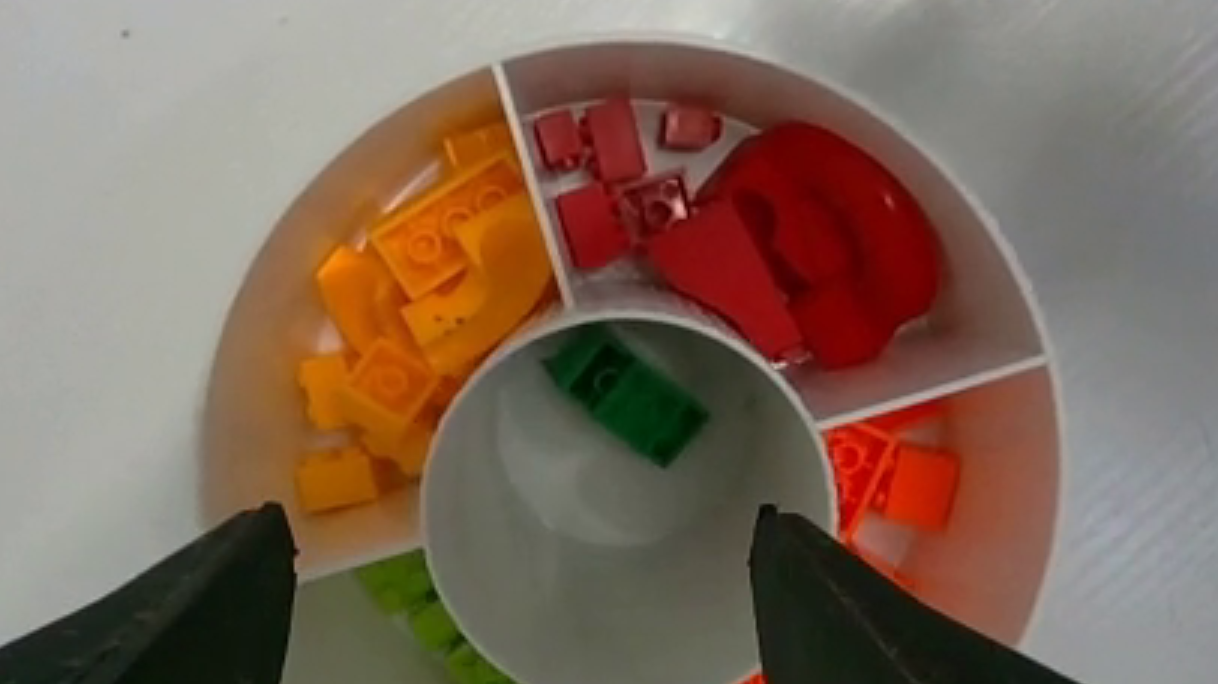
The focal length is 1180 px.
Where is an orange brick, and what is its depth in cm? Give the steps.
Pixel: (415, 238)
Opposite edges: (392, 266), (521, 179)
Size in pixels = sqrt((521 - 392)^2 + (266 - 179)^2) = 156 px
Physical size ≈ 3.1 cm
Depth = focal length * physical size / size in pixels = 1180 * 3.1 / 156 = 23.4 cm
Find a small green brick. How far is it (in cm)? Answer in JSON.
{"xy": [400, 583], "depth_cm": 26.8}
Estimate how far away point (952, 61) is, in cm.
27.7
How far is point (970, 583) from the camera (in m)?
0.226
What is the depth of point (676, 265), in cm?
23.1
